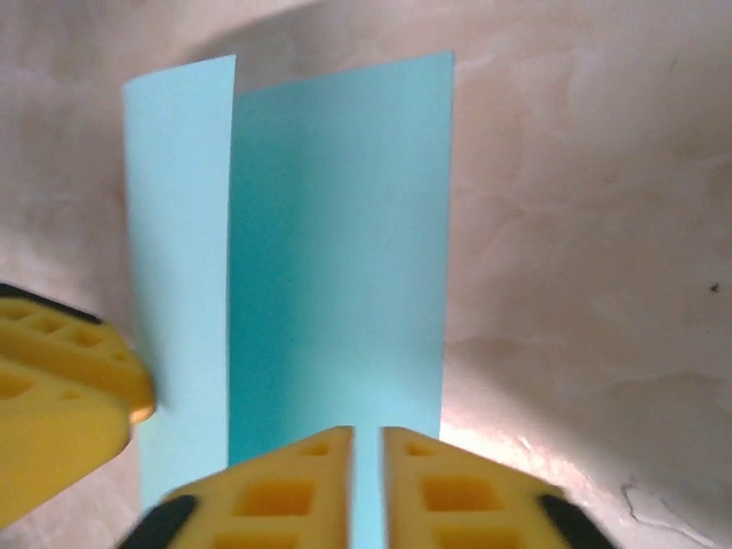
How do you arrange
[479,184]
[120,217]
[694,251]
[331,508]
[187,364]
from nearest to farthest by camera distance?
[331,508]
[694,251]
[479,184]
[187,364]
[120,217]

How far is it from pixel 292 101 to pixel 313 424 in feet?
0.325

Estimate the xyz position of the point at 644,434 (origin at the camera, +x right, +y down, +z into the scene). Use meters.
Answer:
(0.057, 0.032, 0.091)

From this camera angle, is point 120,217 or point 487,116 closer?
point 487,116

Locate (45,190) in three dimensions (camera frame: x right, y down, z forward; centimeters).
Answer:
(-16.6, -4.6, 23.0)

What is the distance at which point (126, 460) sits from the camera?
21.4cm

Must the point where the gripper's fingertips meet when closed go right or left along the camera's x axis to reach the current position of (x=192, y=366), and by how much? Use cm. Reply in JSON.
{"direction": "left", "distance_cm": 4.9}

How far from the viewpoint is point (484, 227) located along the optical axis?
10.5 centimetres

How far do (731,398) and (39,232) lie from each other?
0.295 meters

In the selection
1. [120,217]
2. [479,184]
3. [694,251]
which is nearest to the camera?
[694,251]

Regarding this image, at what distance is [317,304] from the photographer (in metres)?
0.135

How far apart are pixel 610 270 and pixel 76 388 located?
0.437 feet

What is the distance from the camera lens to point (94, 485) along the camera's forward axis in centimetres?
23.7

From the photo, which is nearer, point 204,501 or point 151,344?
point 204,501

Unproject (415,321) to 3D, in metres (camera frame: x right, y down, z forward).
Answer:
(0.013, 0.011, 0.118)

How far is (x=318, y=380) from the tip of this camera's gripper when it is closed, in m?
0.048

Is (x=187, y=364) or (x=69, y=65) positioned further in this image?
(x=69, y=65)

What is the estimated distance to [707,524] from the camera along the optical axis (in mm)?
87

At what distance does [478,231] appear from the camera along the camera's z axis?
0.106m

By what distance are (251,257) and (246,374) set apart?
0.134 ft

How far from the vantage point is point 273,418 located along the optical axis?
15.1 cm

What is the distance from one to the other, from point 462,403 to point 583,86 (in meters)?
0.076

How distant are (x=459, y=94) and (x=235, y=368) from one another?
115 millimetres

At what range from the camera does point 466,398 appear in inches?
4.42

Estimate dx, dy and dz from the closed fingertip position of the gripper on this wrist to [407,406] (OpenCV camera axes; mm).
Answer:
(11, -1, 29)

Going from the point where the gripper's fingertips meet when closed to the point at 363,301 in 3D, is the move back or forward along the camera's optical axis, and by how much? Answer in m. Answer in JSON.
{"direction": "forward", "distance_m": 0.033}

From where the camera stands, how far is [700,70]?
80 mm
